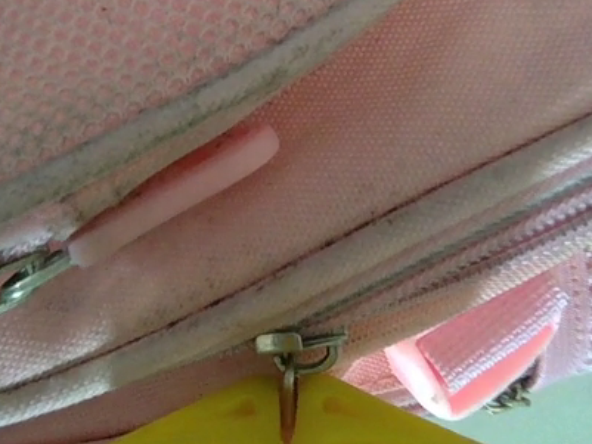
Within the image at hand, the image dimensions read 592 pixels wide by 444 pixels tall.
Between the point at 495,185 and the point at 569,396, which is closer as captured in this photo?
the point at 495,185

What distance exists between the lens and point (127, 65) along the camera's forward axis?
0.247ft

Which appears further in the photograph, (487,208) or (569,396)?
(569,396)

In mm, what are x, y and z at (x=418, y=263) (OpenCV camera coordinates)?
(19, 6, 91)

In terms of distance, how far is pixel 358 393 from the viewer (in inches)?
3.31

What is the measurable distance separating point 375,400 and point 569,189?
0.045m

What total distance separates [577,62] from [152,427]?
80 millimetres

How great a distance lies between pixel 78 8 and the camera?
0.076 meters

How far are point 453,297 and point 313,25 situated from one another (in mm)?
47

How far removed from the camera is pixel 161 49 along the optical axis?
2.98 inches

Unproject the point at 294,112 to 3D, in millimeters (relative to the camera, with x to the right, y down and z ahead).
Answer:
(0, -16, 86)

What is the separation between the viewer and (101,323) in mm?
83

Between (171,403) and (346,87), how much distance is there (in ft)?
0.185

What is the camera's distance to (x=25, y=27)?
75 mm

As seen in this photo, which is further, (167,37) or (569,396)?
(569,396)

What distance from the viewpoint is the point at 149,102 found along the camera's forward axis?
76 mm

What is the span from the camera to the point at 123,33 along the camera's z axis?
2.97 inches

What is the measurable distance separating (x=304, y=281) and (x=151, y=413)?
0.034 metres

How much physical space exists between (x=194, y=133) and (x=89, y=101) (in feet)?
0.047

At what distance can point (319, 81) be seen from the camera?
86 mm

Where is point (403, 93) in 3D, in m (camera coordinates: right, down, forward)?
(0.016, -0.019, 0.087)
